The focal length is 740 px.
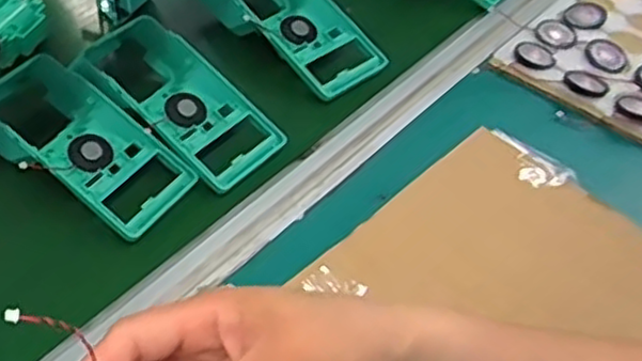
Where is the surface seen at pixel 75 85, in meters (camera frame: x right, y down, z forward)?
(-0.205, -0.079, 0.585)

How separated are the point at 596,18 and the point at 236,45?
34.6 centimetres

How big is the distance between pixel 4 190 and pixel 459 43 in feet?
1.513

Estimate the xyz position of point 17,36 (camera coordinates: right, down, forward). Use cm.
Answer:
(-27.7, -13.2, 63.0)

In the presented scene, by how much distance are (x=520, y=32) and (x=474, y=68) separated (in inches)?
2.99

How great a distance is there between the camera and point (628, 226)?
581mm

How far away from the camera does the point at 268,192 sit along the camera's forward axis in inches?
23.18

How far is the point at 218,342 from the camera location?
0.968ft

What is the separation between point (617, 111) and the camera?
0.679 meters

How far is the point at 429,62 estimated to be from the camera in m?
0.732

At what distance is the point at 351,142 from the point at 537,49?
0.207m

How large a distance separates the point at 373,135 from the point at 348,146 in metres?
0.024

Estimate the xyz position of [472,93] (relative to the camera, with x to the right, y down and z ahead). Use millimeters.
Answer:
(126, -77, 682)

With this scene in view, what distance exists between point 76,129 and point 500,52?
391 millimetres

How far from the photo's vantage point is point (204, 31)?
28.95 inches

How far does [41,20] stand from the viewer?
0.655 meters

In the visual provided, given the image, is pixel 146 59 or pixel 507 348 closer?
pixel 507 348

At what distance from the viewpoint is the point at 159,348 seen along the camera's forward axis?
28.9cm

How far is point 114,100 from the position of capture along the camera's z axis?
22.69 inches
